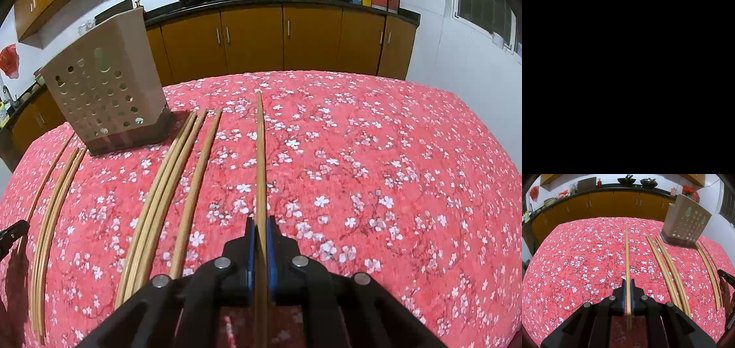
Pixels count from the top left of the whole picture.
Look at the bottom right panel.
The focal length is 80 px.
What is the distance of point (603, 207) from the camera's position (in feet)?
3.347

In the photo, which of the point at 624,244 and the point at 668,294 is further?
the point at 624,244

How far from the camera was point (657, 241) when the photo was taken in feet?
0.679

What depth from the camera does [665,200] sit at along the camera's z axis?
961 millimetres

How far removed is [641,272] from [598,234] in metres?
0.156

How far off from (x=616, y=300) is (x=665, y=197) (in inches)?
57.88

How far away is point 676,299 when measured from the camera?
11.4cm

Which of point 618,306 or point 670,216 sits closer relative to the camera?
point 618,306

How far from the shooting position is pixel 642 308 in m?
0.062

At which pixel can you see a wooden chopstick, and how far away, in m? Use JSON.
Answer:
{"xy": [627, 254], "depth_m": 0.161}

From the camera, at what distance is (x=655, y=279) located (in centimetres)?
13.9

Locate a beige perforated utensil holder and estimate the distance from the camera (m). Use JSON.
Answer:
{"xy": [687, 221], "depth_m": 0.149}

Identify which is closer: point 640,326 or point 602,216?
point 640,326

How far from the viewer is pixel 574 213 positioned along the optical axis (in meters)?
0.973

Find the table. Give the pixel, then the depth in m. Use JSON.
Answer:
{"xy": [575, 254], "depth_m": 0.160}

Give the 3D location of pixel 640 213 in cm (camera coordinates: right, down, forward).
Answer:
(19.8, -75.6, 116.8)

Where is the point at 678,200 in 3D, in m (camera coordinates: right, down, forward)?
(0.111, -0.133, 0.118)

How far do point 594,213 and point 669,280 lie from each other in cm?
135.9

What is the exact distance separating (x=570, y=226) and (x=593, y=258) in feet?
0.728

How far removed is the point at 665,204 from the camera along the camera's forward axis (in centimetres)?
102.0
